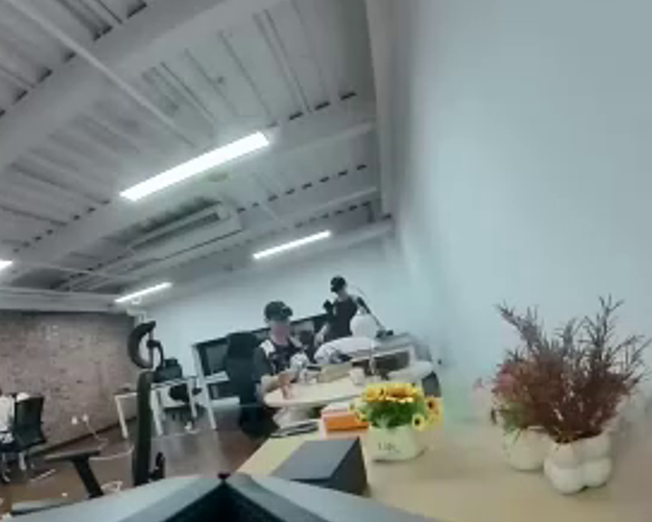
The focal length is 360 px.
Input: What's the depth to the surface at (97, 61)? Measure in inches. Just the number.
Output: 58.1
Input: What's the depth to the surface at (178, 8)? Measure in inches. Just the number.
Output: 63.1
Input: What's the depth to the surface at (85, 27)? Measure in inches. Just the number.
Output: 64.6
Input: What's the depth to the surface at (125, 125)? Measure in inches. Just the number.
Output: 100.0
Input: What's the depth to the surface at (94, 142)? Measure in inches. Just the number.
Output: 100.6
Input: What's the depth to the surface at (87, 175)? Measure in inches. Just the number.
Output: 115.7
